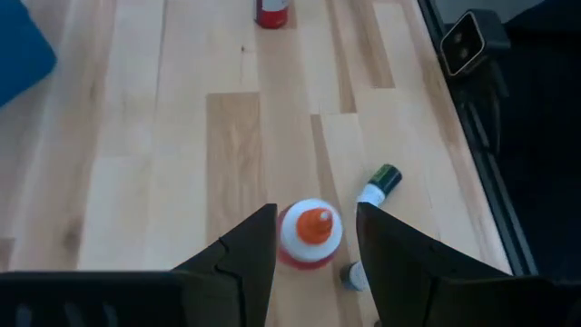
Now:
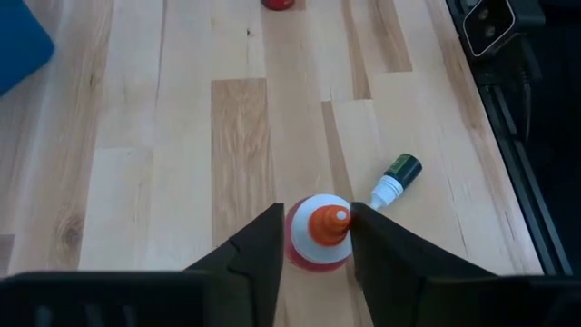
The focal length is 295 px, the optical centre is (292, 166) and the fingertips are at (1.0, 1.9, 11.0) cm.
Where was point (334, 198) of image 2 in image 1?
[321, 202]
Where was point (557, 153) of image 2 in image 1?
[525, 165]
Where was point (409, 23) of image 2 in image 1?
[392, 43]
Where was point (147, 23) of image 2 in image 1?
[147, 37]
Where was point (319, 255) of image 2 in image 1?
[305, 254]
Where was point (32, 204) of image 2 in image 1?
[32, 209]
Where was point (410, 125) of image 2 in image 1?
[392, 138]
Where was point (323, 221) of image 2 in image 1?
[309, 222]
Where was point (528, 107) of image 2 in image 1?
[498, 123]
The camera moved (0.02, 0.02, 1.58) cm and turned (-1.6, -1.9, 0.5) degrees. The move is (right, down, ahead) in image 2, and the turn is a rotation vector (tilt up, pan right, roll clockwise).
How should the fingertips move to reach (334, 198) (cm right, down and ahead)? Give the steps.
Match in image 1: (321, 202)
Lens distortion: small
With the camera's turn undone = (321, 202) rotated by (1.6, 1.9, -0.5) degrees = (331, 193)
Disparity in y = 193 - 198 = -5 px, too small to triangulate
Depth by eye ≈ 12.1 cm
Right of the camera = (x - centre x) * depth / focal length = (334 - 292) * 12.1 / 295 = 1.7 cm
Down from the camera = (y - centre y) * depth / focal length = (198 - 166) * 12.1 / 295 = 1.3 cm
Offset = (right, down, depth) - fingertips = (1.7, 1.3, 12.1) - (1.0, 1.9, 11.0) = (0.7, -0.6, 1.1) cm
Between the fingers? maybe
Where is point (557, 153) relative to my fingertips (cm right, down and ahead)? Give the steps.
Match in image 1: (525, 165)
Lens distortion: small
With the camera's turn undone = (525, 165) rotated by (1.6, 1.9, -0.5) degrees = (541, 154)
Disparity in x = 541 - 557 = -16 px
Pixels from centre = 541 - 292 = 249 px
Depth = (focal length * move right - pixels from centre * move ahead) / disparity = (295 * 0.02 - 249 * 1.58) / (-16) = (5.9 - 393.42) / (-16) = -387.52 / (-16) = 24.2 cm
Right of the camera ≈ 22.1 cm
Down from the camera ≈ -1.1 cm
Offset = (right, down, depth) - fingertips = (22.1, -1.1, 24.2) - (1.0, 1.9, 11.0) = (21.1, -3.0, 13.2) cm
Between the fingers? no
